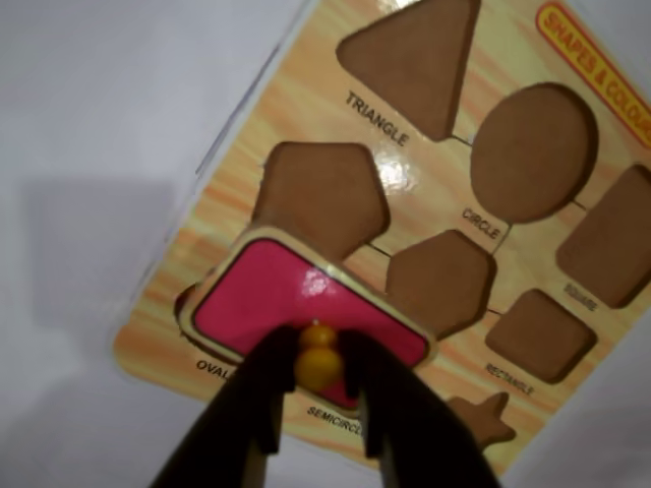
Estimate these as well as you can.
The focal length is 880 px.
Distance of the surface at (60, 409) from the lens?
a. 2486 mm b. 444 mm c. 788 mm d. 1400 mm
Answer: b
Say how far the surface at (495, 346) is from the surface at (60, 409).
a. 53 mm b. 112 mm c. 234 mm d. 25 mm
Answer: c
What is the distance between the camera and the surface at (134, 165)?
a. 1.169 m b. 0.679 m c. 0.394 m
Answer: c
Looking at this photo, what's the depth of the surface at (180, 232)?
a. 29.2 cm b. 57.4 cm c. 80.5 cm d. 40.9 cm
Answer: d
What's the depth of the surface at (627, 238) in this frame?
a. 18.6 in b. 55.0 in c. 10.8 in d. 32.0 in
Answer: a
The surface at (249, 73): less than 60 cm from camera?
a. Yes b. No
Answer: a
